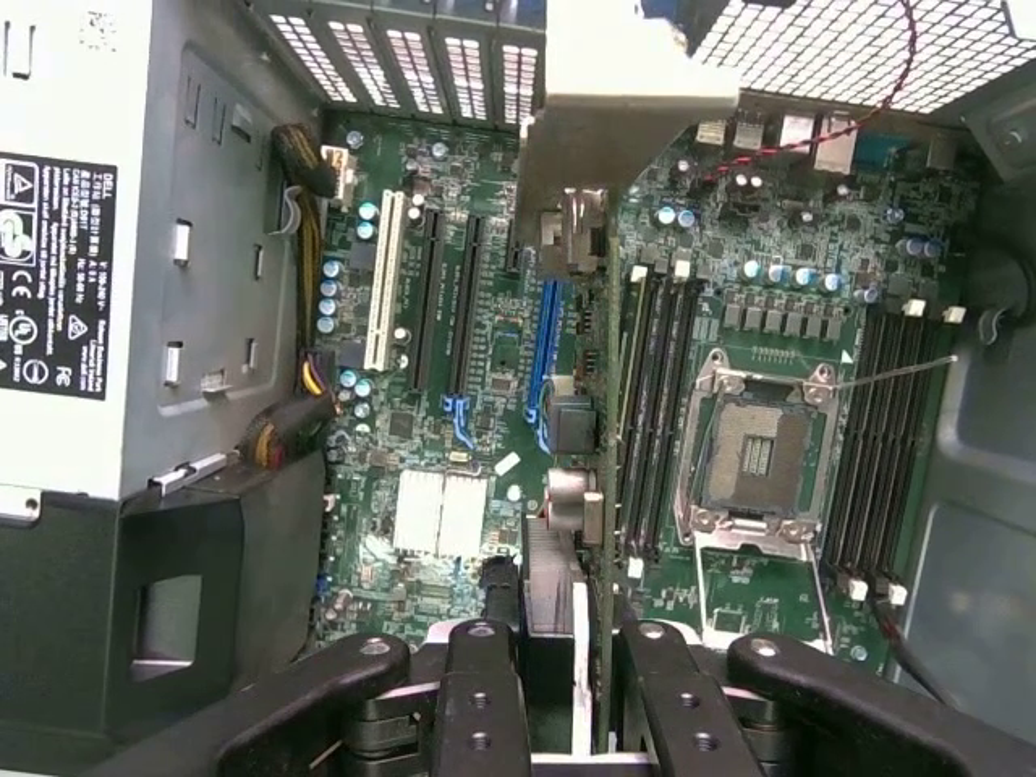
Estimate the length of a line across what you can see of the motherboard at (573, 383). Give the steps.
Physical size ~ 30.7 cm
Edges: (339, 371), (937, 402)
Size in pixels = sqrt((937 - 339)**2 + (402 - 371)**2) = 599 px
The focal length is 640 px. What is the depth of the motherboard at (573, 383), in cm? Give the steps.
Distance from the camera = focal length * physical size / size in pixels = 640 * 30.7 / 599 = 32.8 cm
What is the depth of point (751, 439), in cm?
32.7
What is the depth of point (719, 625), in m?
0.34
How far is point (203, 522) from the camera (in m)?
0.20
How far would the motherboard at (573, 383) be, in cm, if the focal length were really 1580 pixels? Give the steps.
Distance from the camera = focal length * physical size / size in pixels = 1580 * 30.7 / 599 = 81.0 cm
